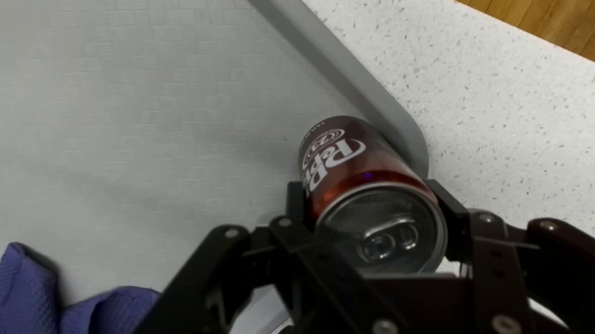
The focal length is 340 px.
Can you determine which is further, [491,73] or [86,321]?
[86,321]

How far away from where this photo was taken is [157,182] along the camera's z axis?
239mm

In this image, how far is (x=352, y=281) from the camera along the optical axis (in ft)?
0.286

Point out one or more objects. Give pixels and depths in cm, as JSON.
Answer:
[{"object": "dark red-brown can", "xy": [358, 158], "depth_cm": 14.6}]

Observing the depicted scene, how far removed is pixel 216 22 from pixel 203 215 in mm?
132

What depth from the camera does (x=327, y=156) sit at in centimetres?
16.1

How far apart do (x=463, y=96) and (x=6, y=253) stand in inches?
13.36

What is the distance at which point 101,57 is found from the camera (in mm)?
208

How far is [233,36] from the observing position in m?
0.207

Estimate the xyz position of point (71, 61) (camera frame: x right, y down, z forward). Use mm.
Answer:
(-139, -65, 208)

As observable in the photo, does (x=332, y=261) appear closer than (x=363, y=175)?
Yes

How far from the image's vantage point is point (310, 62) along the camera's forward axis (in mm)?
210

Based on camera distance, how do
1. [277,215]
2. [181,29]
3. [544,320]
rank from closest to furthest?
[544,320]
[181,29]
[277,215]

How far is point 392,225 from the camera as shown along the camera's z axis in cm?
13.2

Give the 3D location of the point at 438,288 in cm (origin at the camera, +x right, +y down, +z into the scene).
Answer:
(3.8, 3.3, 9.3)

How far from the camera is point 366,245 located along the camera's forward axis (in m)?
0.135

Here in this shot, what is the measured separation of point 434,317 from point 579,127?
0.230 meters

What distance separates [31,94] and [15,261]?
12.5 cm
